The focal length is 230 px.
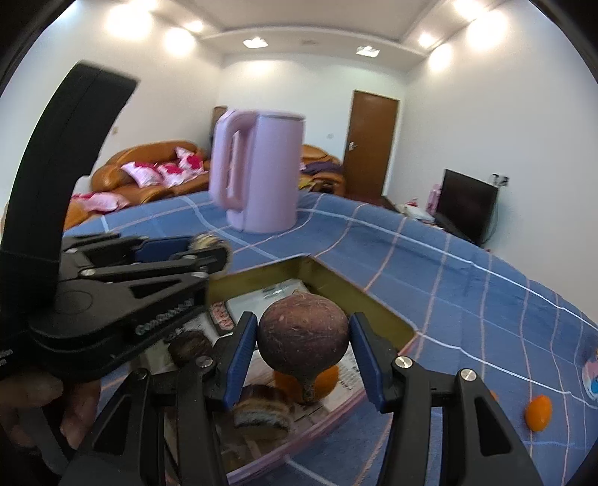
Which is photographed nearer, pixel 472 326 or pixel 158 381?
pixel 158 381

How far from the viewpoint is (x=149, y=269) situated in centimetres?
8.8

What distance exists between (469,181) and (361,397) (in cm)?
183.5

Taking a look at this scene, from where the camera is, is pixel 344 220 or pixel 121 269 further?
pixel 344 220

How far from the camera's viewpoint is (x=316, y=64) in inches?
122.55

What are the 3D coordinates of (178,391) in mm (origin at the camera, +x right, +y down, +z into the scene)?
(-39, 43, 57)

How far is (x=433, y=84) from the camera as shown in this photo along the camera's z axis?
2.021 m

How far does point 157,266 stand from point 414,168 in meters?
3.452

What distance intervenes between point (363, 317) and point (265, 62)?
4861 mm

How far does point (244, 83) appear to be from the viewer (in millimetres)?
3375

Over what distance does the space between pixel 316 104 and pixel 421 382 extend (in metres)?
4.435

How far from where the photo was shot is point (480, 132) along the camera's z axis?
128.4cm

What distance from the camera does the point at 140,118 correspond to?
2.030 m

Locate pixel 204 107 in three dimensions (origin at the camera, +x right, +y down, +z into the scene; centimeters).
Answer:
(-176.7, -272.4, 326.2)

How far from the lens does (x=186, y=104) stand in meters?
2.770

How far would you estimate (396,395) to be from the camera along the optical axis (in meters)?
0.061

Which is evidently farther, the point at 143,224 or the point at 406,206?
the point at 406,206

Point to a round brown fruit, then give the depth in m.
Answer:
[303,334], 0.099 m
